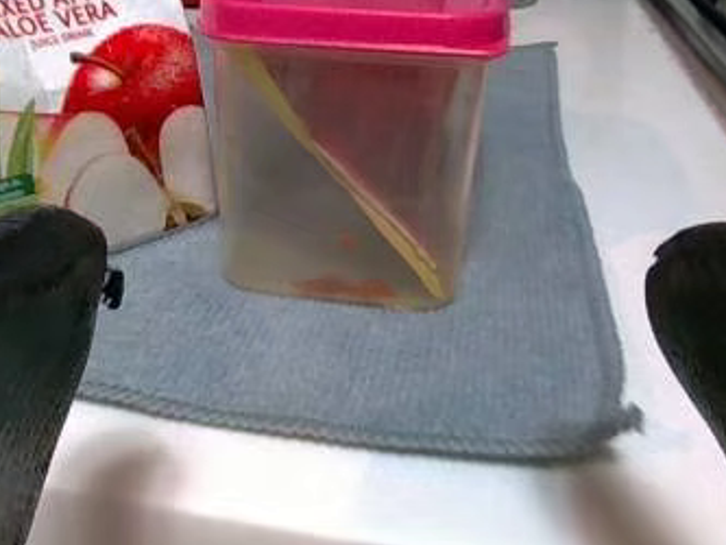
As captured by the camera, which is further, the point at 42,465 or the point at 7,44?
the point at 7,44

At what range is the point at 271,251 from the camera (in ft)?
0.645

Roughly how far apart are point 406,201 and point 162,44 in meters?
0.074

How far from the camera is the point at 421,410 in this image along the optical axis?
0.537 ft

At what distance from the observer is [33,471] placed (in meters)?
0.085

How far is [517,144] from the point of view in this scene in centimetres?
28.1

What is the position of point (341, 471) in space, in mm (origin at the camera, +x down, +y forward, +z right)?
(33, 154, -4)

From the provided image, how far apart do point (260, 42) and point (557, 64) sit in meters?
0.232

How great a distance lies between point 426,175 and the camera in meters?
0.192

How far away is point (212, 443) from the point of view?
15.9cm

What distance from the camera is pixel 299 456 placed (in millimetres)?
157

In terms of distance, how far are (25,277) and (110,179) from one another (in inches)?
5.30

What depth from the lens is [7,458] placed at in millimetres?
76

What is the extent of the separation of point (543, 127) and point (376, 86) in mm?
132

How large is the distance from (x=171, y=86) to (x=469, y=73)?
0.077 meters

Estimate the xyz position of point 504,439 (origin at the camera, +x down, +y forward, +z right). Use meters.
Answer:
(0.028, 0.157, 0.024)

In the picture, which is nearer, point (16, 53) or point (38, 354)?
point (38, 354)

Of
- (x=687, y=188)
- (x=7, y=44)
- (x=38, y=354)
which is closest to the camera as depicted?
(x=38, y=354)

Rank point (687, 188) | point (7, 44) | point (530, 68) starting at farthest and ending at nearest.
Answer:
point (530, 68) → point (687, 188) → point (7, 44)

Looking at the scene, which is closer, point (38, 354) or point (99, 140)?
point (38, 354)

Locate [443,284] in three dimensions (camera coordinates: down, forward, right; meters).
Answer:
(0.002, 0.196, 0.017)

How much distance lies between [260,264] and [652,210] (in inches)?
4.40

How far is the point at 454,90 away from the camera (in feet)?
0.599
